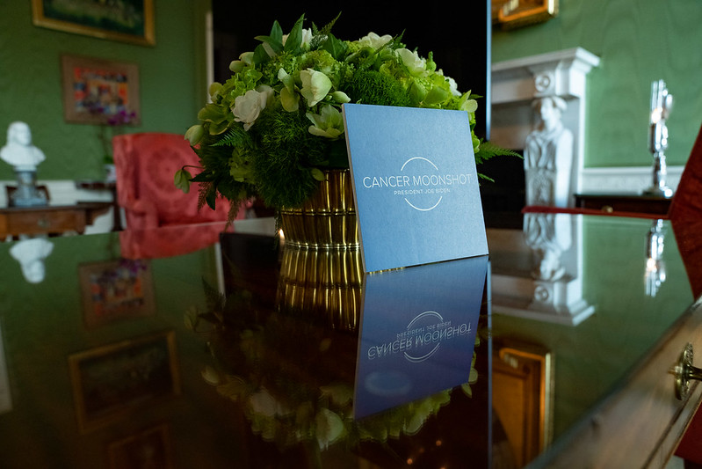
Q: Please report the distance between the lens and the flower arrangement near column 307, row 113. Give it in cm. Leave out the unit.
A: 62
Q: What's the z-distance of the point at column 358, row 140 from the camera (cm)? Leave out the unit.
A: 60
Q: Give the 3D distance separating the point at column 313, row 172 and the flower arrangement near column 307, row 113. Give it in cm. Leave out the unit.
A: 6
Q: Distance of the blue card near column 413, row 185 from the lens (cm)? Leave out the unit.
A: 63
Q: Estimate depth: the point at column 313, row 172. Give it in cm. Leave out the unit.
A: 65
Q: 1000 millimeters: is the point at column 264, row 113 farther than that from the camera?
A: No.
